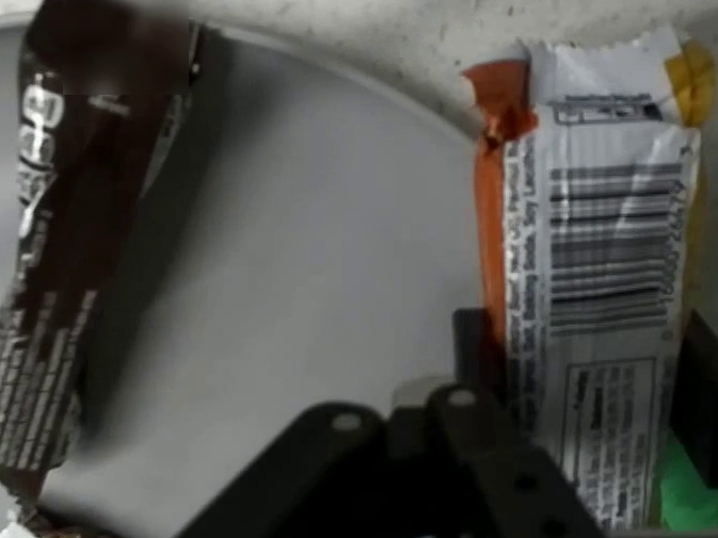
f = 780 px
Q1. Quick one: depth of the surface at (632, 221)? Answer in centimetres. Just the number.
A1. 13.7

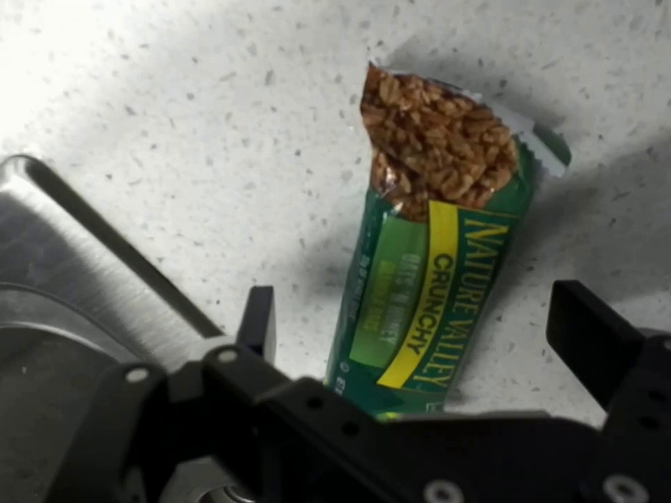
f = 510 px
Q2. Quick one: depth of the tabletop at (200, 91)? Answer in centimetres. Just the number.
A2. 14.9

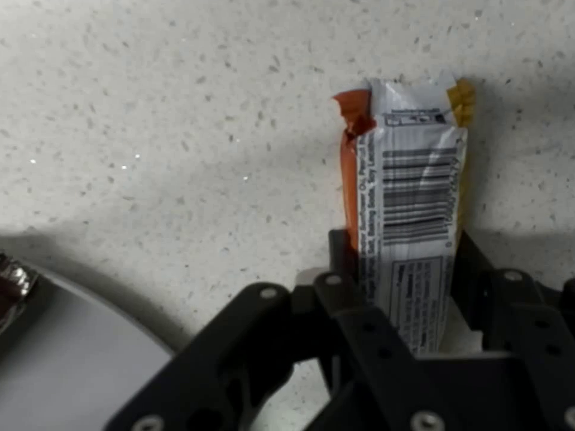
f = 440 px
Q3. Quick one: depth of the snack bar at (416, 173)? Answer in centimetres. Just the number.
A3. 14.0

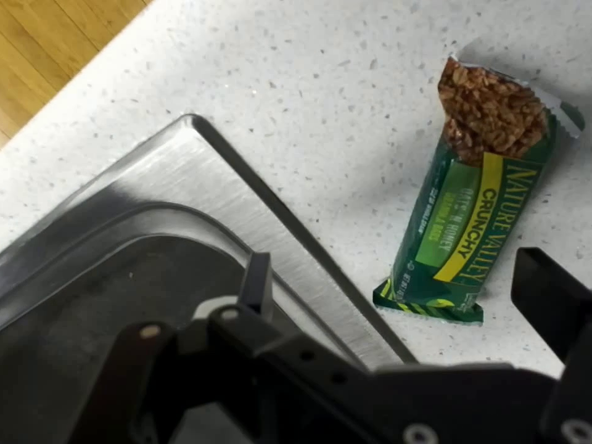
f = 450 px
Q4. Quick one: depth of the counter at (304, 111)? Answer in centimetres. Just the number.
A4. 20.2

